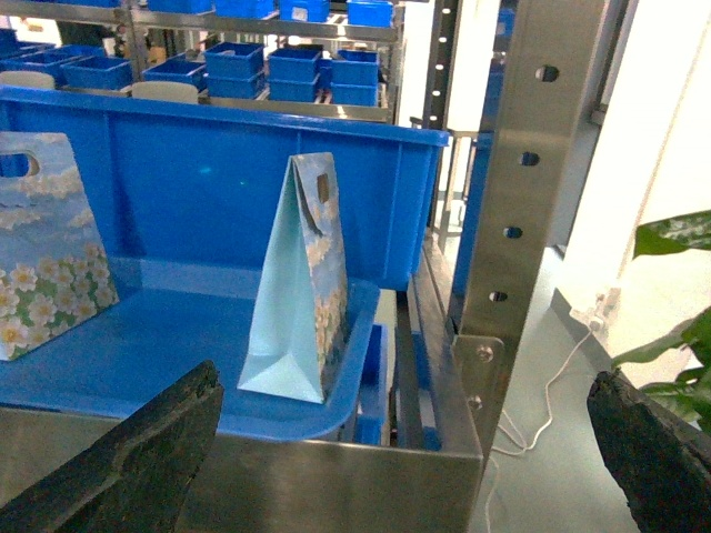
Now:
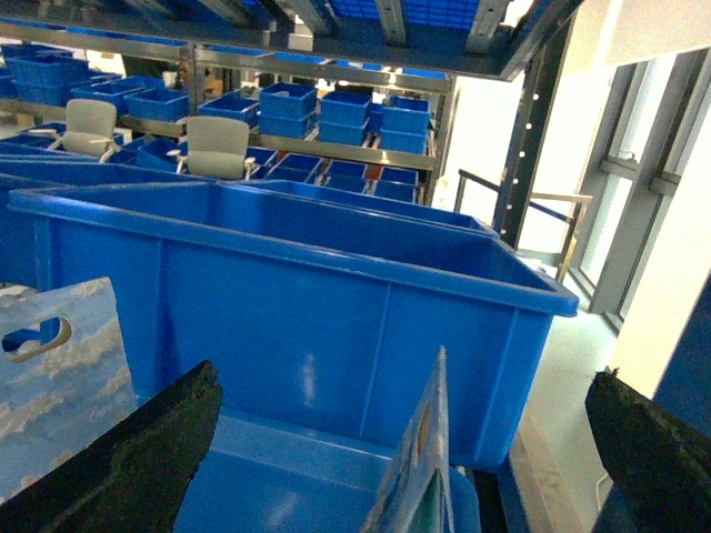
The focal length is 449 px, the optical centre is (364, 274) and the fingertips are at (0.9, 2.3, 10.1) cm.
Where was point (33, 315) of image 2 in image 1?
[6, 147]
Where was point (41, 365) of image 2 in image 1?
[19, 185]
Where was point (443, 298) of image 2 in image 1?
[345, 143]
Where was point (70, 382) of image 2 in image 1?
[44, 206]
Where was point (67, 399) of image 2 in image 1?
[43, 218]
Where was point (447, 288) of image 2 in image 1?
[344, 130]
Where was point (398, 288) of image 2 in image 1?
[306, 137]
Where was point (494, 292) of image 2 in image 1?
[384, 131]
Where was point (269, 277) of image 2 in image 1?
[203, 138]
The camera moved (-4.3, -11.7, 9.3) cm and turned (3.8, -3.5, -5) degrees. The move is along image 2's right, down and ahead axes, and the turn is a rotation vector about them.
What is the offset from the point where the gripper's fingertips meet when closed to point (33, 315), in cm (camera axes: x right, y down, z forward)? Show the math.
Match in image 1: (6, 147)
Lens distortion: small
Without the rotation = (6, 147) rotated by (-3.8, 3.5, 5) degrees = (65, 156)
Disparity in y = 156 − 315 = -159 px
Pixels from centre = 156 − 274 = -118 px
Depth = (focal length × move down − pixels from centre × move ahead) / disparity = (449 × (-11.7) − (-118) × 9.3) / (-159) = (-5253.3 − (-1097.4)) / (-159) = -4155.9 / (-159) = 26.1 cm
Right of the camera ≈ -19.4 cm
Down from the camera ≈ 2.4 cm
Offset = (right, down, depth) − fingertips = (-19.4, 2.4, 26.1) − (0.9, 2.3, 10.1) = (-20.3, 0.1, 16.0) cm
Between the fingers? no
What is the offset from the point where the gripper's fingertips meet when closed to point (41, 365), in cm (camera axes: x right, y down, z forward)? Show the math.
Match in image 1: (19, 185)
Lens distortion: small
Without the rotation = (19, 185) rotated by (-3.8, 3.5, 5) degrees = (72, 192)
Disparity in y = 192 − 365 = -173 px
Pixels from centre = 192 − 274 = -82 px
Depth = (focal length × move down − pixels from centre × move ahead) / disparity = (449 × (-11.7) − (-82) × 9.3) / (-173) = (-5253.3 − (-762.6)) / (-173) = -4490.7 / (-173) = 26.0 cm
Right of the camera ≈ -18.9 cm
Down from the camera ≈ 5.4 cm
Offset = (right, down, depth) − fingertips = (-18.9, 5.4, 26.0) − (0.9, 2.3, 10.1) = (-19.8, 3.1, 15.9) cm
Between the fingers? no
